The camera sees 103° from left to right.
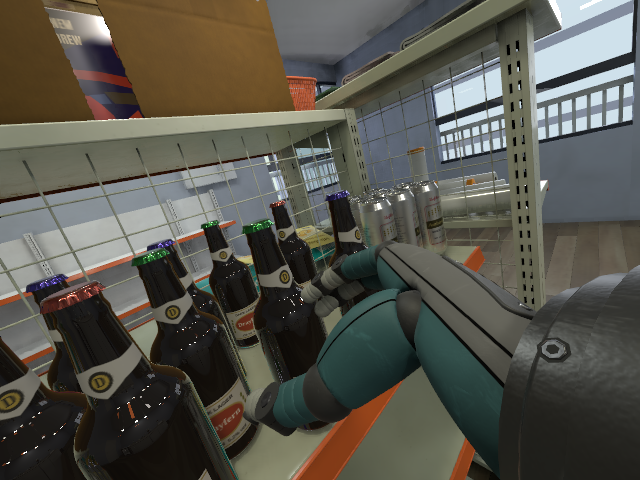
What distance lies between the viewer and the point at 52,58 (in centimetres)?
31.2

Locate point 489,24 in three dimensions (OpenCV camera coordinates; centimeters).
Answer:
(30.1, -38.3, 45.0)

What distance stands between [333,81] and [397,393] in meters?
4.530

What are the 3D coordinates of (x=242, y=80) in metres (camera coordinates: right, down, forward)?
(-0.147, -0.304, 0.481)

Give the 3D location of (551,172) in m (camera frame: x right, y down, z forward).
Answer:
(2.517, -0.734, 2.749)

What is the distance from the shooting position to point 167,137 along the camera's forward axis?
38.8 centimetres

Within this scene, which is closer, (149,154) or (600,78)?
(149,154)

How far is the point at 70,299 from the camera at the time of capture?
0.142 metres

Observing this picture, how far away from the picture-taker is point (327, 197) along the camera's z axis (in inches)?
11.89

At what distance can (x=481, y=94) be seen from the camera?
20.797 ft

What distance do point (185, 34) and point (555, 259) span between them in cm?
290.3

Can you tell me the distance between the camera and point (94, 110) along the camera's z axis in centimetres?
40.0

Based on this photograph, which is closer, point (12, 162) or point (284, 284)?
point (284, 284)

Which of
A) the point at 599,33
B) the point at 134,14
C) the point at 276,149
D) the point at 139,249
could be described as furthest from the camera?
the point at 599,33

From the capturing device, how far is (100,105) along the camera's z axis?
0.405 metres

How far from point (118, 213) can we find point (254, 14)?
243.0cm

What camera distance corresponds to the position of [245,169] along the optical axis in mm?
3068

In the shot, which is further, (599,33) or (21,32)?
(599,33)

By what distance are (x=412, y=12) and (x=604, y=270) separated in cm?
339.7

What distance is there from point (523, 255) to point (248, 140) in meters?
0.660

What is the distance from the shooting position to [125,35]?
361 mm

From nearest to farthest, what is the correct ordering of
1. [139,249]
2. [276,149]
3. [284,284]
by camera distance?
[284,284], [276,149], [139,249]

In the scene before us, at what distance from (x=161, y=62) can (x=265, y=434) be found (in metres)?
0.532
